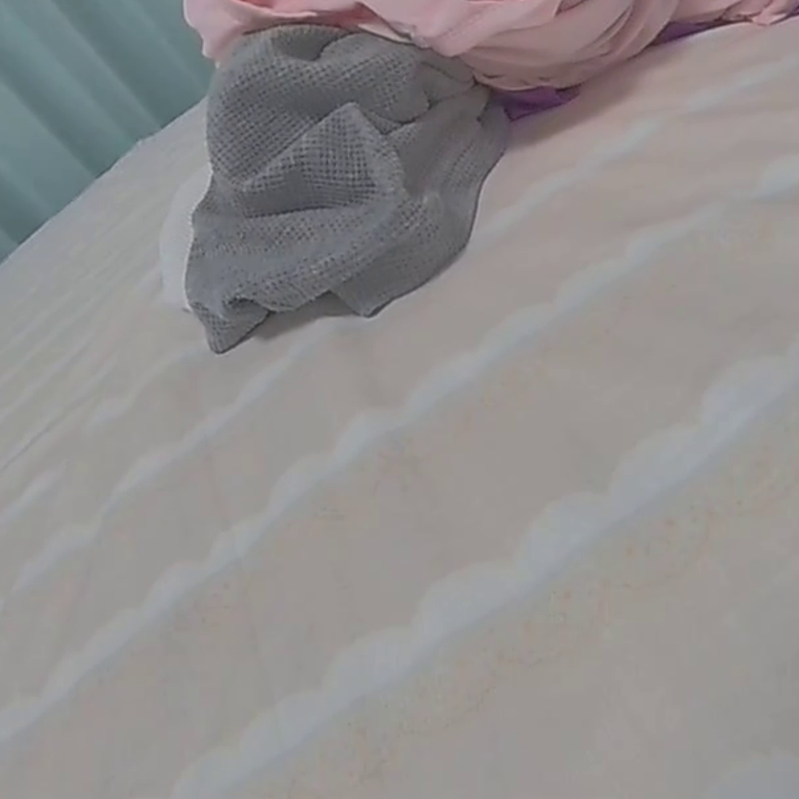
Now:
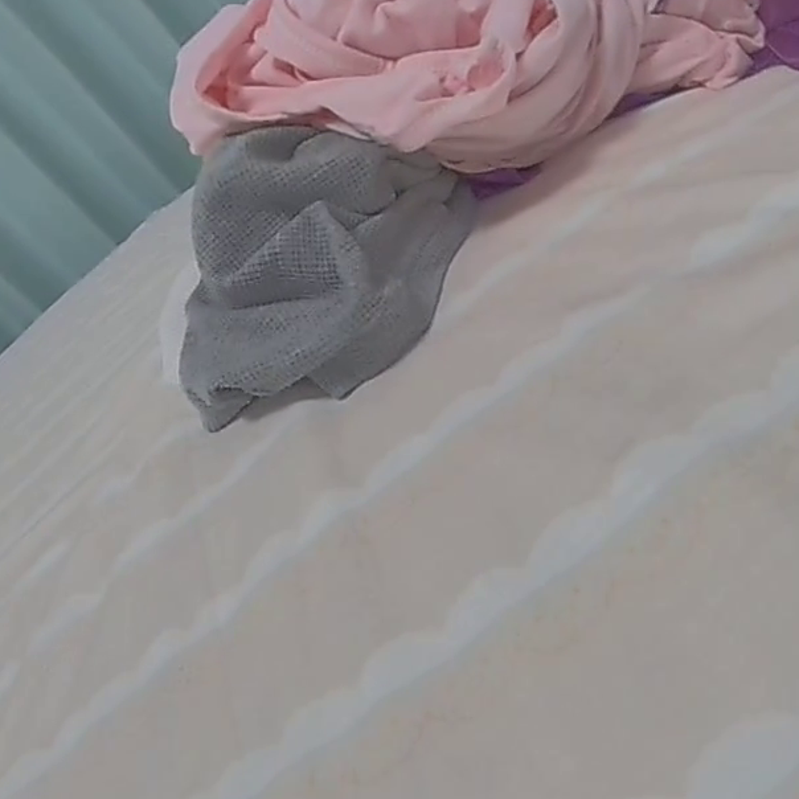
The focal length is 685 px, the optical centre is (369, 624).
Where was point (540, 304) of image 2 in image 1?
[595, 222]
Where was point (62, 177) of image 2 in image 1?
[43, 106]
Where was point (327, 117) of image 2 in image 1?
[362, 15]
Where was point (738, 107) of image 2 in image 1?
[791, 43]
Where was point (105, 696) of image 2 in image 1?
[103, 636]
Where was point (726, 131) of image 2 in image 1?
[781, 65]
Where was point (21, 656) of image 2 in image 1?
[5, 595]
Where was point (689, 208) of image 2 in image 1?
[753, 135]
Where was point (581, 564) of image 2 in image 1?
[671, 492]
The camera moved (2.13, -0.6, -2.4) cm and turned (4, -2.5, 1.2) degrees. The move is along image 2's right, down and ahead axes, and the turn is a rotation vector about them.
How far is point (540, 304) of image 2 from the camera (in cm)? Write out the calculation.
In image 1: (595, 222)
Lens distortion: too large to triangulate
Estimated depth ~ 24.5 cm
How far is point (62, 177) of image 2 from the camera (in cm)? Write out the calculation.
In image 1: (43, 106)
Lens distortion: too large to triangulate
Estimated depth ~ 116.2 cm
